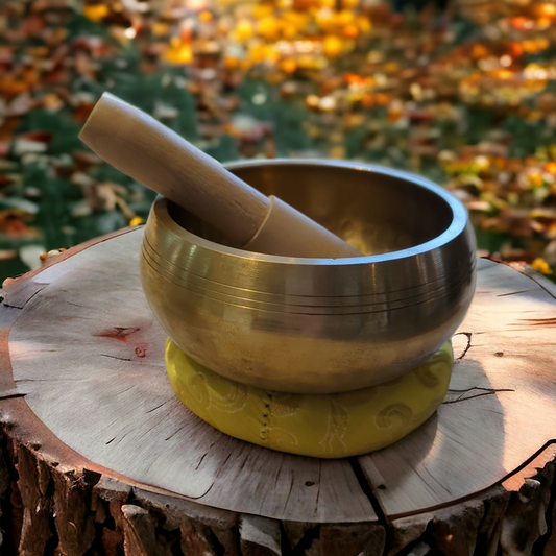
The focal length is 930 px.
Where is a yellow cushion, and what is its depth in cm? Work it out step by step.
Pixel: (312, 410)
Edge pixels: (180, 400), (435, 410)
Size in pixels = sqrt((435 - 180)^2 + (410 - 400)^2) = 255 px
Physical size ≈ 10.1 cm
Distance from the camera = focal length * physical size / size in pixels = 930 * 10.1 / 255 = 36.8 cm
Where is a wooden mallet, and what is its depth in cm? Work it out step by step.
Pixel: (202, 185)
Edge pixels: (90, 118), (359, 256)
Size in pixels = sqrt((359 - 90)^2 + (256 - 118)^2) = 302 px
Physical size ≈ 12.3 cm
Distance from the camera = focal length * physical size / size in pixels = 930 * 12.3 / 302 = 37.9 cm
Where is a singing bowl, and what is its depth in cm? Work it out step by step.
Pixel: (315, 294)
Edge pixels: (149, 300), (475, 260)
Size in pixels = sqrt((475 - 149)^2 + (300 - 260)^2) = 328 px
Physical size ≈ 12.2 cm
Distance from the camera = focal length * physical size / size in pixels = 930 * 12.2 / 328 = 34.6 cm
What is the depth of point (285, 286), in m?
0.332
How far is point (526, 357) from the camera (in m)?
0.427
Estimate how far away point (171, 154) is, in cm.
36.9
